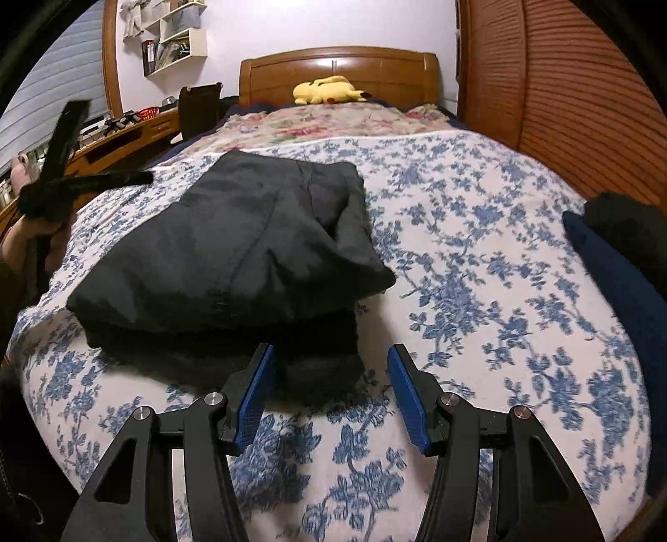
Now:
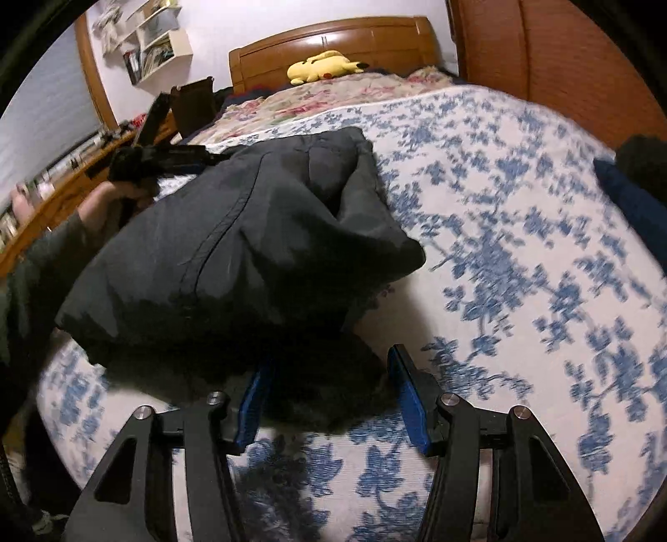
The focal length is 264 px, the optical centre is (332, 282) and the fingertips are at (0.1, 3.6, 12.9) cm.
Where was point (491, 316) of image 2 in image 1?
[447, 337]
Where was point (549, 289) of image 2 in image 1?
[500, 321]
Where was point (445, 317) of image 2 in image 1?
[409, 334]
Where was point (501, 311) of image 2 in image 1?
[456, 334]
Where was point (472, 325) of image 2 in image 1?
[430, 342]
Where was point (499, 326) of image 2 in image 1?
[452, 346]
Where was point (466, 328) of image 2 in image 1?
[425, 344]
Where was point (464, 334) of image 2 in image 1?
[423, 349]
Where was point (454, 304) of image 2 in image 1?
[417, 326]
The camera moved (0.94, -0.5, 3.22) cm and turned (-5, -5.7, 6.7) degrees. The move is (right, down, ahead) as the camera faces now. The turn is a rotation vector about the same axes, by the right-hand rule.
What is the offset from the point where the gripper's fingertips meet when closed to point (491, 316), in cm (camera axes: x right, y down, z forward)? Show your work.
Match in image 1: (447, 337)
Lens distortion: noticeable, but triangulation still works here
Without the rotation = (447, 337) rotated by (5, 5.7, -6.7) degrees = (483, 300)
Disparity in y = 300 - 316 = -16 px
Pixels from centre = 300 - 282 = 18 px
Depth = (focal length * move down - pixels from centre * move ahead) / disparity = (264 * (-0.5) - 18 * 3.22) / (-16) = (-132 - 57.96) / (-16) = -189.96 / (-16) = 11.9 cm
Right of the camera ≈ 8.3 cm
Down from the camera ≈ 1.8 cm
From the fingertips = (right, down, depth) - fingertips = (8.3, 1.8, 11.9) - (0.1, 3.6, 12.9) = (8.2, -1.8, -1.0) cm
Between the fingers? no
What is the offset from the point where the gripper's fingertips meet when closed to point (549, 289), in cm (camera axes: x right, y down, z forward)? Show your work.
Match in image 1: (500, 321)
Lens distortion: too large to triangulate
Depth by eye ≈ 11.3 cm
Right of the camera ≈ 12.4 cm
Down from the camera ≈ 0.4 cm
From the fingertips = (right, down, depth) - fingertips = (12.4, 0.4, 11.3) - (0.1, 3.6, 12.9) = (12.3, -3.2, -1.6) cm
Between the fingers? no
